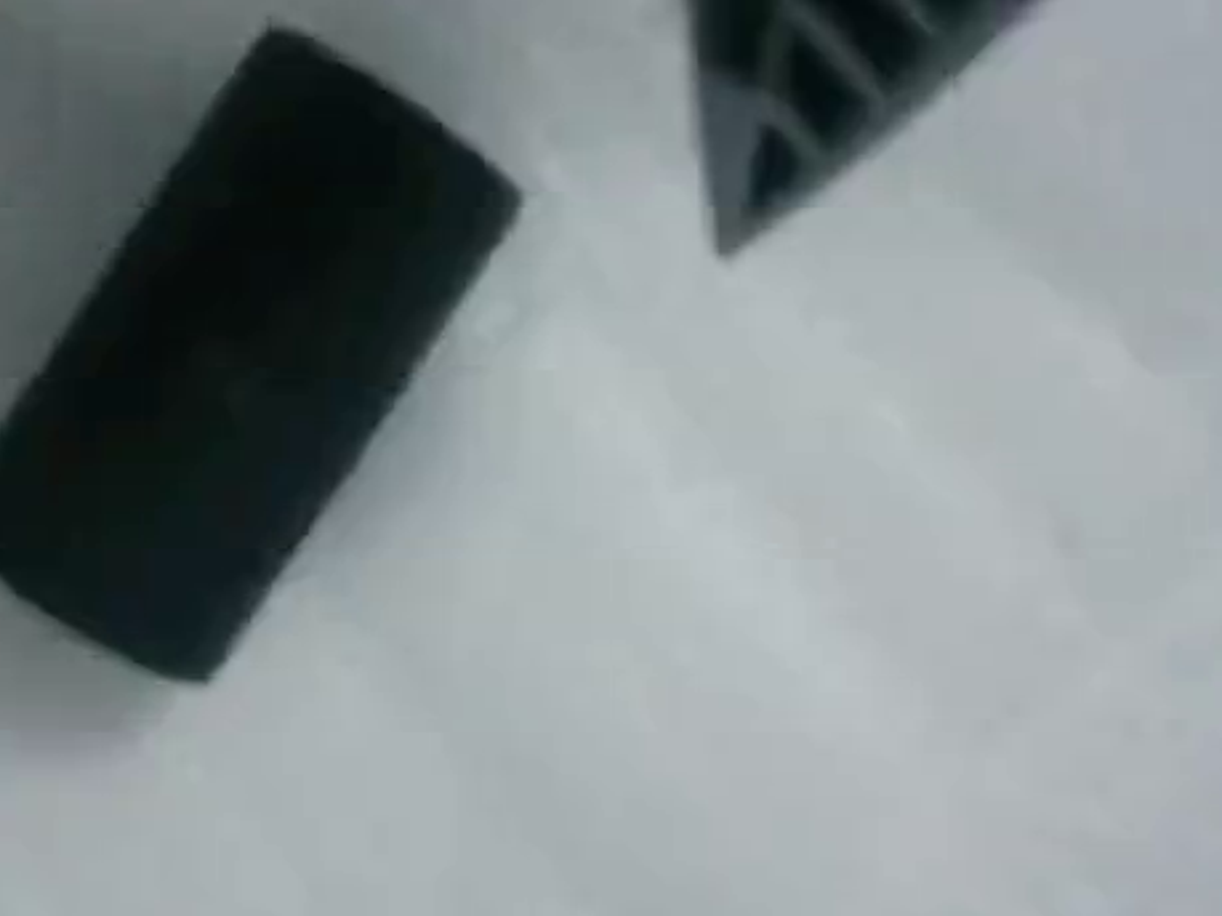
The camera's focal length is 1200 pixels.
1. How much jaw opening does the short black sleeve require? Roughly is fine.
4 centimeters
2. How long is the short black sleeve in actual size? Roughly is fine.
7 centimeters
